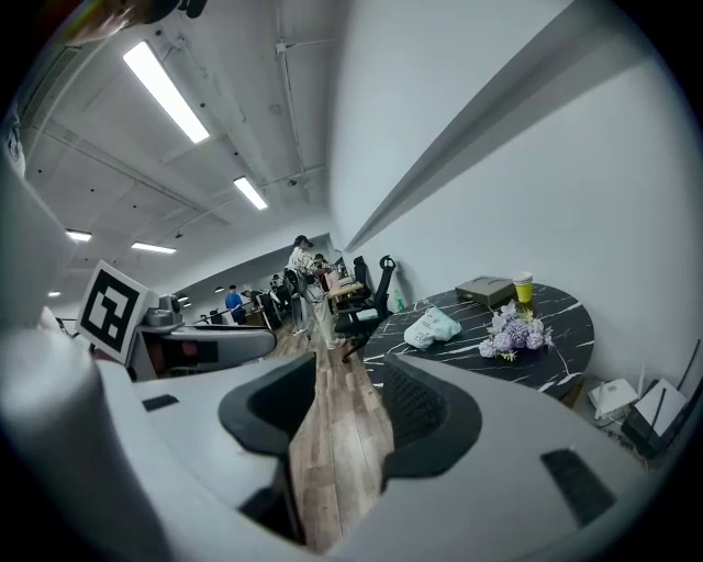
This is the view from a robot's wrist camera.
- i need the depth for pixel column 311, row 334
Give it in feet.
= 10.2
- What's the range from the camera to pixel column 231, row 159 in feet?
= 6.7
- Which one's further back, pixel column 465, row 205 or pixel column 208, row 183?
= pixel column 208, row 183
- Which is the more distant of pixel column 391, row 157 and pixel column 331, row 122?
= pixel column 331, row 122
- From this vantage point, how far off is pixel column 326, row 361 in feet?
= 6.4
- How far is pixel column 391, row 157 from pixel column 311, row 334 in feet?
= 10.1
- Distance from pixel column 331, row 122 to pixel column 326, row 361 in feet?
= 10.2
